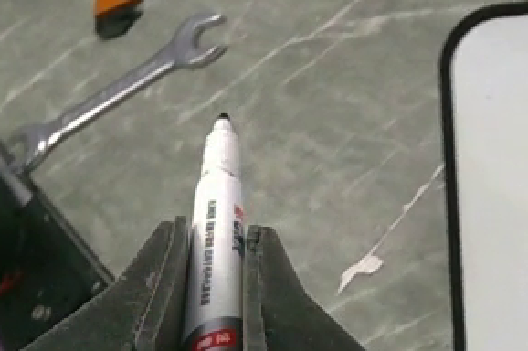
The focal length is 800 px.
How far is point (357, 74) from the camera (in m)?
0.558
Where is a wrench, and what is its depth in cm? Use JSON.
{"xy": [185, 55], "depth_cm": 63.9}
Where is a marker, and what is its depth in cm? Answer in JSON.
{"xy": [211, 324], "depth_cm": 11.2}
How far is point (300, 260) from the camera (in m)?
0.518
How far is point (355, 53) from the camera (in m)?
0.567
